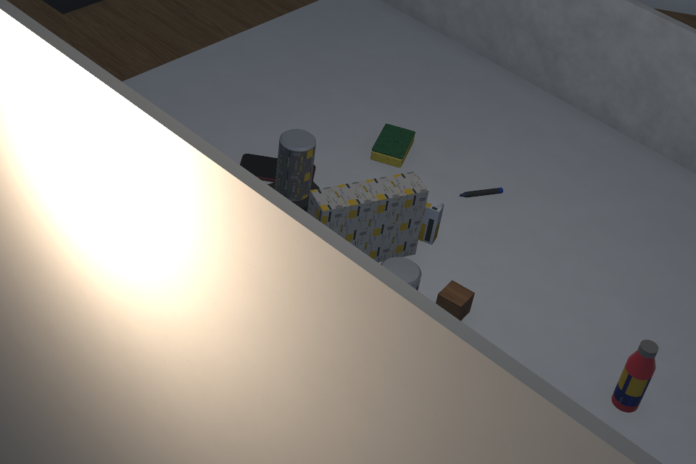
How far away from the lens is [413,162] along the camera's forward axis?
7.375ft

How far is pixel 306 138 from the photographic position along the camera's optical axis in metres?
1.895

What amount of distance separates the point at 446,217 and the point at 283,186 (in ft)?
1.225

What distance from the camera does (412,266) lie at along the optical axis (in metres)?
1.834

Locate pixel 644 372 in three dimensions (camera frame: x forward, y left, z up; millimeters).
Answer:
(1720, -483, -228)

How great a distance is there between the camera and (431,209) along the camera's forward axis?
200.1cm

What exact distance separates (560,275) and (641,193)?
14.16 inches

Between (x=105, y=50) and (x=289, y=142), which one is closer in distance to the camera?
(x=289, y=142)

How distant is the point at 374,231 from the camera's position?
6.346ft

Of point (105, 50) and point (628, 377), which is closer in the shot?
point (628, 377)

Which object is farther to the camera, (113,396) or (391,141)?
(391,141)

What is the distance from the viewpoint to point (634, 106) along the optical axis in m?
2.374

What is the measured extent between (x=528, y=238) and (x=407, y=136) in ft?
1.172

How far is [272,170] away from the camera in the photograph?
2157mm

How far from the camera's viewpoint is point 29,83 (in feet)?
4.953

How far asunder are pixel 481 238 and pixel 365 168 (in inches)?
11.77

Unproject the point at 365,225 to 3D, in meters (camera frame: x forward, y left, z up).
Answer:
(1.914, -0.032, 0.011)
